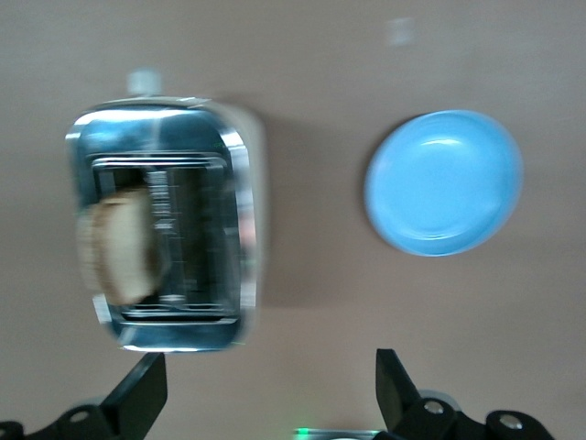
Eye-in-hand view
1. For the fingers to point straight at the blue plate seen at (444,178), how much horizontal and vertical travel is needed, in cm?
Right: 21.3 centimeters and up: 9.6 centimeters
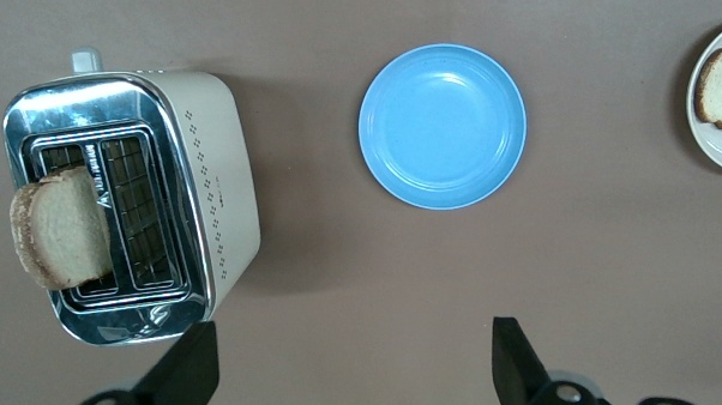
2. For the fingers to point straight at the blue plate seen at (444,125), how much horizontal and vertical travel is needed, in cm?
Right: 7.9 centimeters and up: 6.1 centimeters
